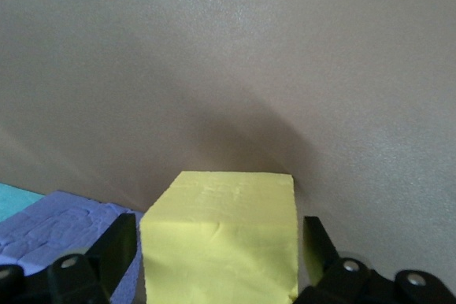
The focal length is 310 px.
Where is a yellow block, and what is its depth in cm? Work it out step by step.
Location: (219, 232)
Edges: (142, 237), (297, 237)
Size in pixels = 297 − 142 = 155 px
Actual size ≈ 6.0 cm
Depth = focal length × actual size / size in pixels = 310 × 6.0 / 155 = 12.0 cm
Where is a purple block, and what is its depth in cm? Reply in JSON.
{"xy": [61, 224], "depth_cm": 15.6}
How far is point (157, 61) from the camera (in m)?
0.168
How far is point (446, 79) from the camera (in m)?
0.152
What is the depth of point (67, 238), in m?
0.147
